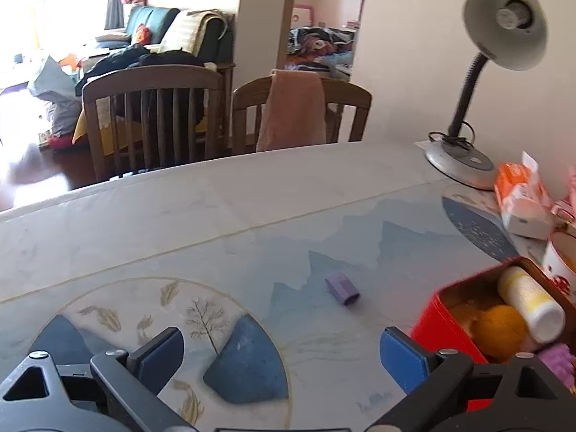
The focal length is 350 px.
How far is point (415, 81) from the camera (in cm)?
89.6
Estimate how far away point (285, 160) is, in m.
0.563
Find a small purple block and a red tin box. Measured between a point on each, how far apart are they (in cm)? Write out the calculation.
Small purple block: pixel (343, 291), depth ≈ 34.3 cm
Red tin box: pixel (440, 329), depth ≈ 27.8 cm
Offset across the image ≈ 8.2 cm
Depth offset = 34.3 − 27.8 = 6.5 cm
Straight-line distance = √(offset across the image² + depth offset²) = √(8.2² + 6.5²) = 10.5 cm
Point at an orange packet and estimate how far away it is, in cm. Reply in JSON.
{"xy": [520, 198], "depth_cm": 46.3}
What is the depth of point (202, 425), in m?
0.238
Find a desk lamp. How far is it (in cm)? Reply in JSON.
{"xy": [498, 40], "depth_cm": 39.2}
